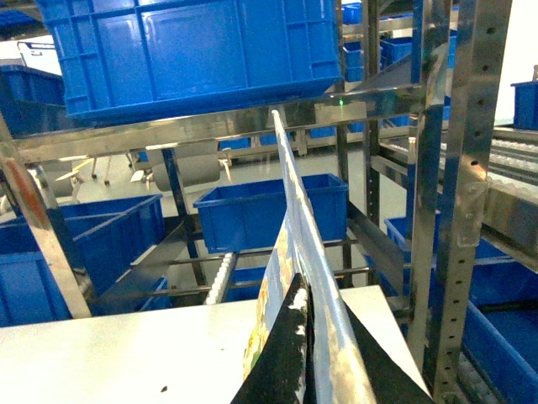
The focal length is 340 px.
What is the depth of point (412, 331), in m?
0.716
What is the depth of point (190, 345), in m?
0.553
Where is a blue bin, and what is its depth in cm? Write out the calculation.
Pixel: (139, 61)
Opposite edges: (60, 61), (338, 61)
Size in the image = 338 - 60 = 278 px
Actual size ≈ 39.5 cm
Distance from the camera = focal length * actual size / size in the image = 340 * 39.5 / 278 = 48.3 cm
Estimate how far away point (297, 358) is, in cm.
6.7
